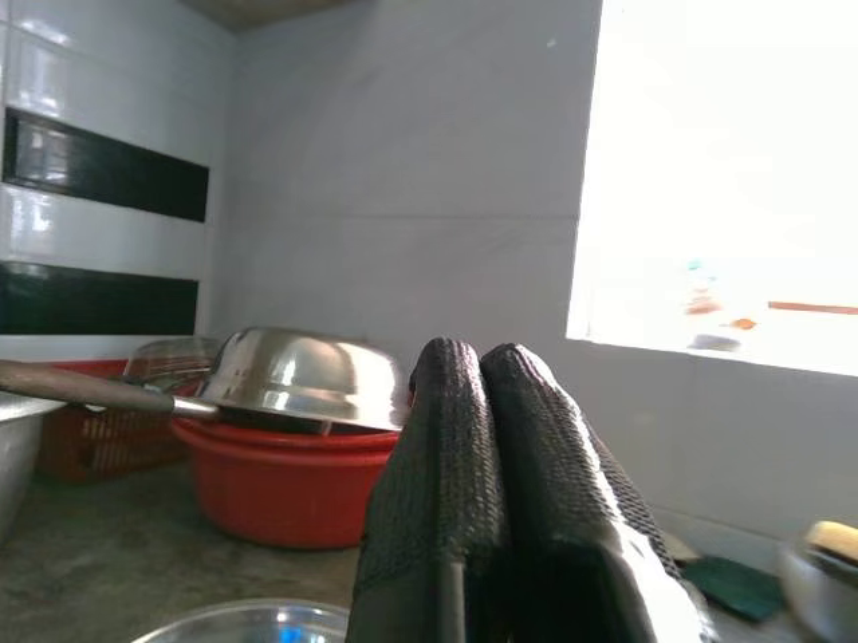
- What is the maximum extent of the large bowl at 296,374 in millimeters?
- about 171 mm
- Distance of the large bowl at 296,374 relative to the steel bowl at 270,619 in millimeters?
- about 208 mm
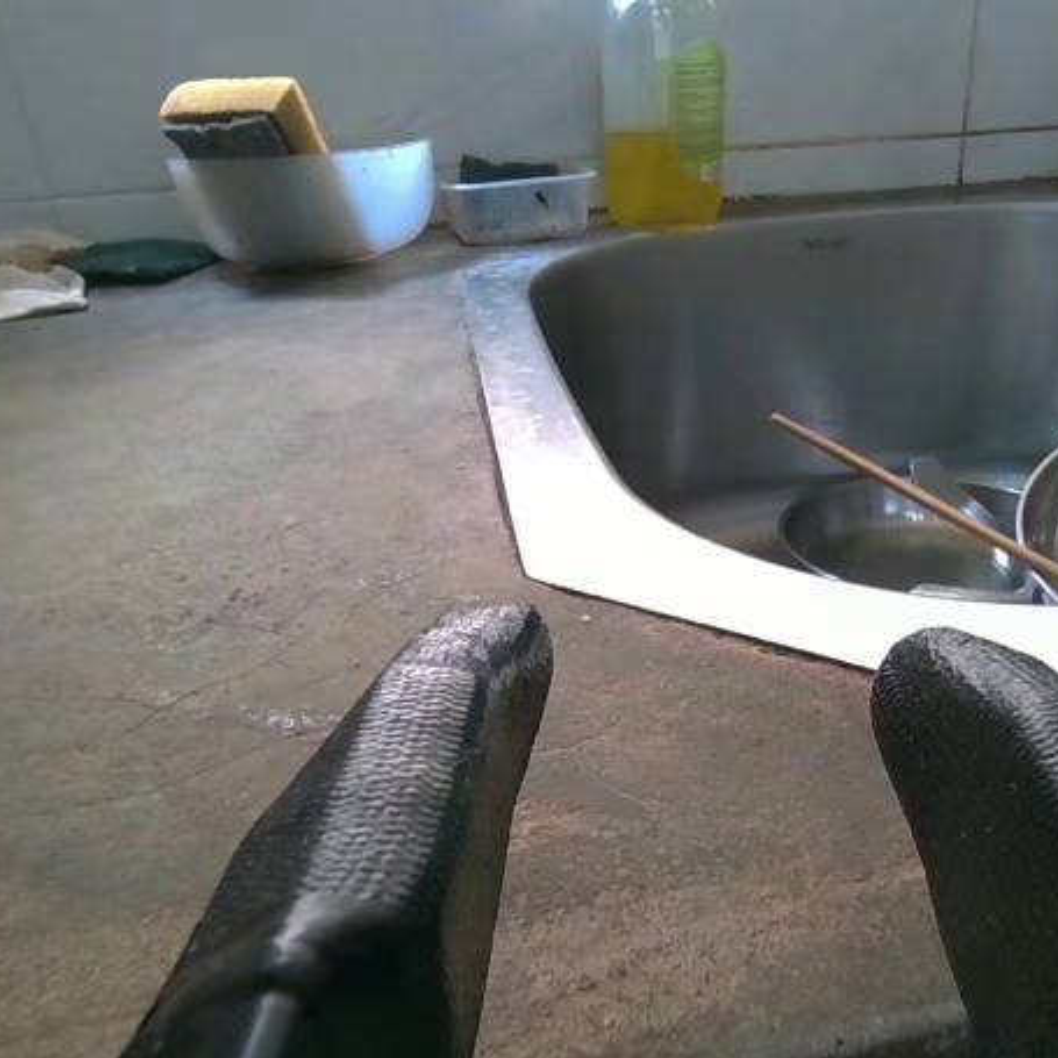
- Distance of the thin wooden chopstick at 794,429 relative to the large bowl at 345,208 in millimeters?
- about 293 mm
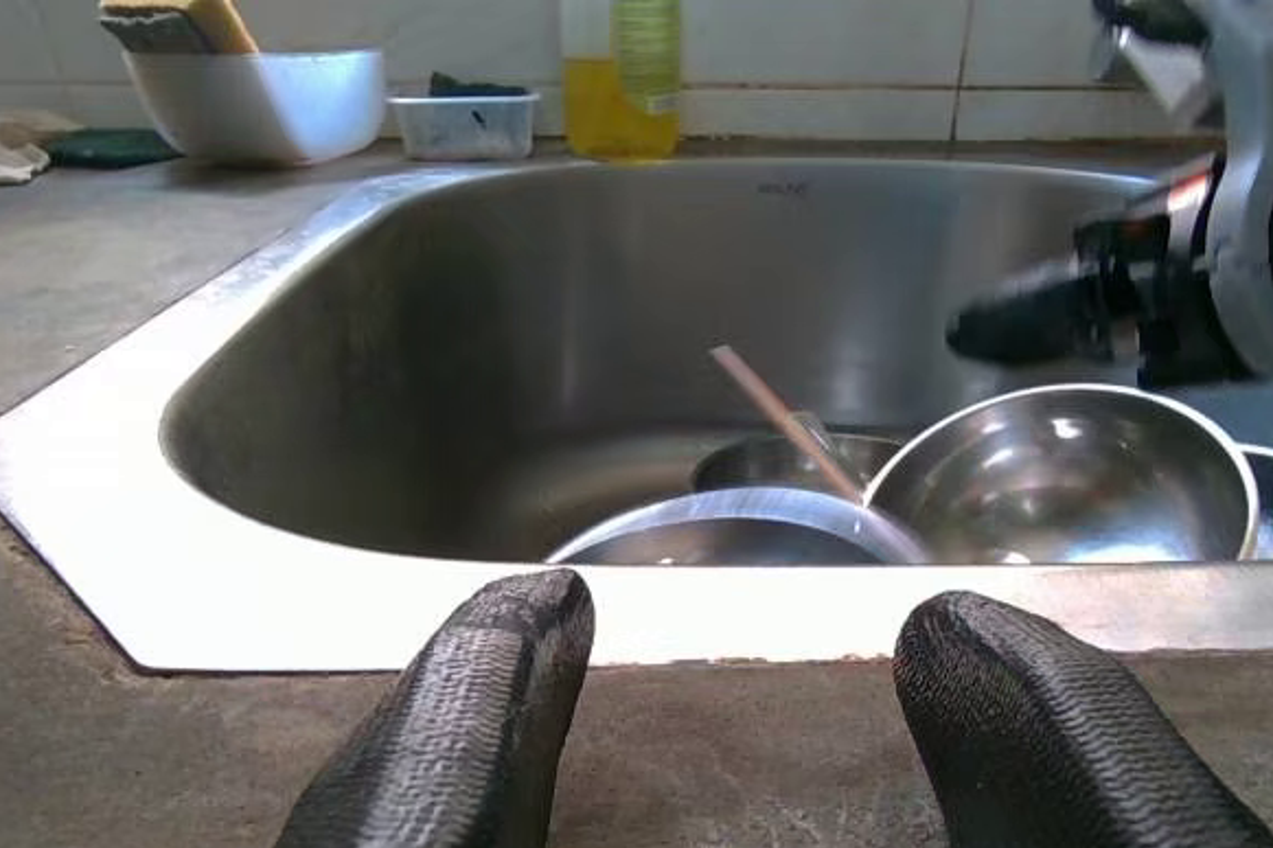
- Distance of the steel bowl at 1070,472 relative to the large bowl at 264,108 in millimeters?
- about 437 mm
